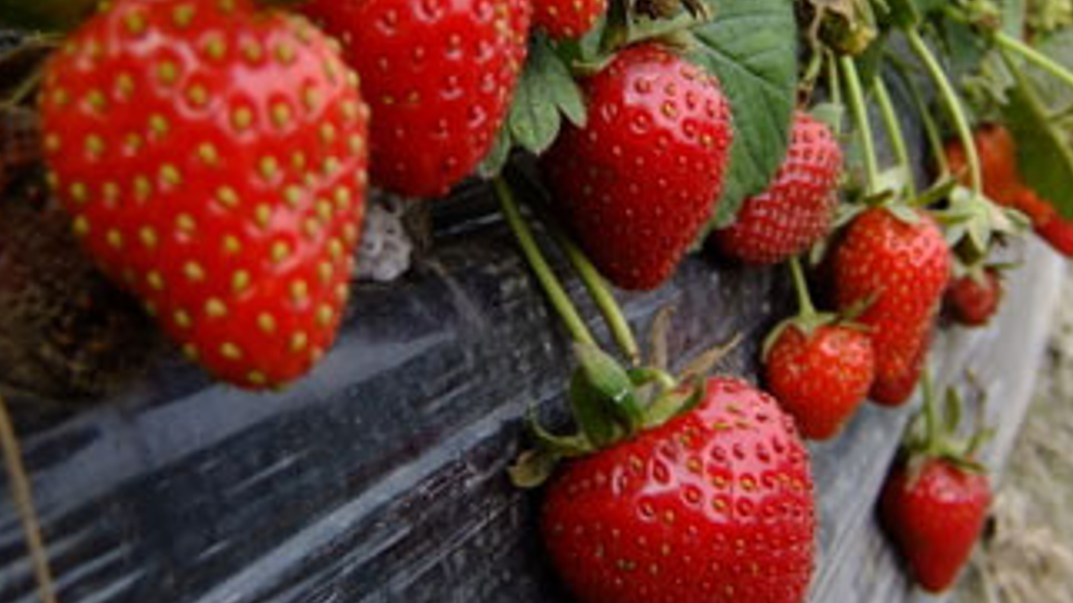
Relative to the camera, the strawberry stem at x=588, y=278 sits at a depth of 20.8 cm.
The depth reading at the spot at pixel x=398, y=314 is 18.0 cm.
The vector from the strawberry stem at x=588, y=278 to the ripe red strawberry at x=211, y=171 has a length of 8.2 cm.
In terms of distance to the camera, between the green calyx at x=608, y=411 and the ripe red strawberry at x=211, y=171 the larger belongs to the green calyx.
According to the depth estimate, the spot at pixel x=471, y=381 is 18.8 cm from the camera.
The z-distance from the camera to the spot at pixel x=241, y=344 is 13.5 cm.
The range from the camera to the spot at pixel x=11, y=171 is 14.0 cm.
